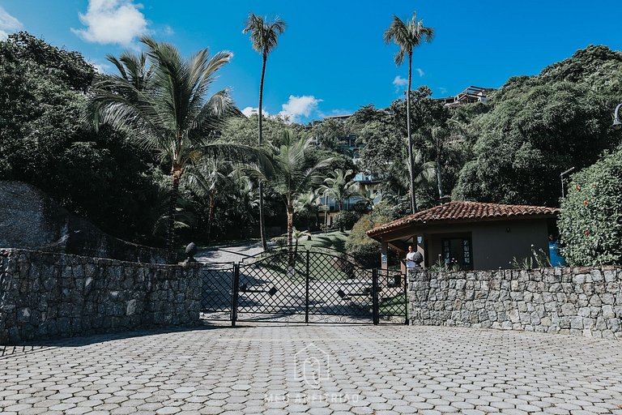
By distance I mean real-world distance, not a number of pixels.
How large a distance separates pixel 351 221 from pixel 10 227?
26374 millimetres

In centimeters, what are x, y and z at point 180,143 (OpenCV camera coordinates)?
(-444, -216, 1325)

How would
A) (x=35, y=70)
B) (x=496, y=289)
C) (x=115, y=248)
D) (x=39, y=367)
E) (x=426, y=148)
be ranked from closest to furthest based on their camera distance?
(x=39, y=367) → (x=496, y=289) → (x=115, y=248) → (x=35, y=70) → (x=426, y=148)

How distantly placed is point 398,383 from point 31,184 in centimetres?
1686

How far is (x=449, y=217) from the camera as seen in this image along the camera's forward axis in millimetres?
14719

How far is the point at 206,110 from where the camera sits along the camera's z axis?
13.5 metres

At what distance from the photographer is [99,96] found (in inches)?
488

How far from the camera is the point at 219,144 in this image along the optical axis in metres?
13.9

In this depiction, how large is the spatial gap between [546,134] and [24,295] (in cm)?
2400

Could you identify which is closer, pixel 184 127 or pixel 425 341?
pixel 425 341

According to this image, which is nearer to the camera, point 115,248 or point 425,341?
point 425,341

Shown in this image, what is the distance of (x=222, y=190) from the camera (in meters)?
31.3

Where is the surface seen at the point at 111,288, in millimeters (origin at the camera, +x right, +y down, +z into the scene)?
(-3890, 1570, 7609)

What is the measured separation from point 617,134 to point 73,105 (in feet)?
89.4

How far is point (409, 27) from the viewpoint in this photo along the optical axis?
79.5ft

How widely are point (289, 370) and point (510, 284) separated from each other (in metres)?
6.53

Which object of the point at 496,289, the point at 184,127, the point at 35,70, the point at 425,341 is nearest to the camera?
the point at 425,341

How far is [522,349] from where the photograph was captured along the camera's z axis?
6598mm

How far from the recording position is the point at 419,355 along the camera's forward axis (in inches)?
235

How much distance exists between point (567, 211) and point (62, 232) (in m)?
16.7

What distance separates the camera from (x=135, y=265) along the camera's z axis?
26.9 ft

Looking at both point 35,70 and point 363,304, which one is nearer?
point 363,304

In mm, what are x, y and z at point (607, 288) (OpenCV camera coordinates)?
(5803, 1580, 7656)
